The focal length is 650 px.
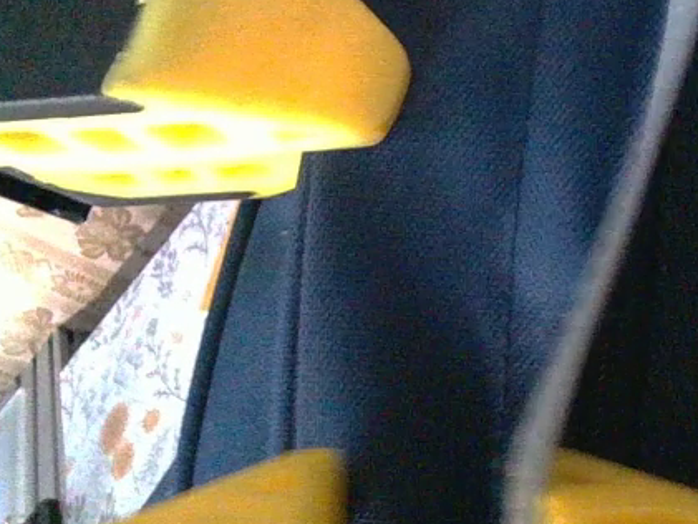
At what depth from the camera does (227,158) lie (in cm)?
9.8

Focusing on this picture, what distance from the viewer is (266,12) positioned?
0.08 metres

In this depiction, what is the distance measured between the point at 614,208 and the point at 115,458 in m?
0.53

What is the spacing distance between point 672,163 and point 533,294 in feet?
0.08

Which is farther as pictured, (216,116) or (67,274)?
(67,274)

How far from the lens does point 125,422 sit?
554 millimetres

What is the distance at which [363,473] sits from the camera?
87 millimetres

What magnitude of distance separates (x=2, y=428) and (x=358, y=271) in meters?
0.75

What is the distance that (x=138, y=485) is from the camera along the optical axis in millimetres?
500

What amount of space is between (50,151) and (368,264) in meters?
0.05

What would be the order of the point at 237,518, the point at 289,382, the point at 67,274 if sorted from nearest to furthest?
the point at 237,518
the point at 289,382
the point at 67,274

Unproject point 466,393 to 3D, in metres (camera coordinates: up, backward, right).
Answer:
(-0.018, -0.086, 0.016)

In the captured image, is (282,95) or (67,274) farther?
(67,274)

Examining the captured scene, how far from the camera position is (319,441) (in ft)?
0.30

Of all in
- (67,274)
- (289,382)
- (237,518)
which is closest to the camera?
(237,518)

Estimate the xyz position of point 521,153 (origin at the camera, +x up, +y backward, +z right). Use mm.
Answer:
(15, -88, 24)

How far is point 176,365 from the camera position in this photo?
0.54 meters

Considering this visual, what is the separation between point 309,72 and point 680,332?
0.194 feet

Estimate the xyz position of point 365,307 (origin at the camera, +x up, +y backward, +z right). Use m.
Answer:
(-0.006, -0.094, 0.003)

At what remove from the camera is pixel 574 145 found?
0.08 metres

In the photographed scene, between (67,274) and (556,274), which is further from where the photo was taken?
(67,274)

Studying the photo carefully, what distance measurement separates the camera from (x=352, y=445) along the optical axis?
8.9cm

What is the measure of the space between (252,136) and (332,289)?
25 mm
